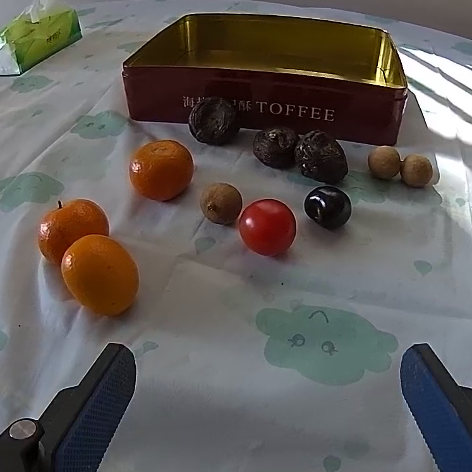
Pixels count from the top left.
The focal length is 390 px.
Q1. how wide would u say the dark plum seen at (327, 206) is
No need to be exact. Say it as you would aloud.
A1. One inch.

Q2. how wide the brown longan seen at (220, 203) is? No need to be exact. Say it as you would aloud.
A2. One inch.

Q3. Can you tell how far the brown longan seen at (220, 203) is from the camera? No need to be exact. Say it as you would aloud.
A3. Nine inches.

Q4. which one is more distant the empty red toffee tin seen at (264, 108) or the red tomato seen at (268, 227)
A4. The empty red toffee tin.

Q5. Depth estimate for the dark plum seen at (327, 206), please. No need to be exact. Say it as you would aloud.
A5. Nine inches.

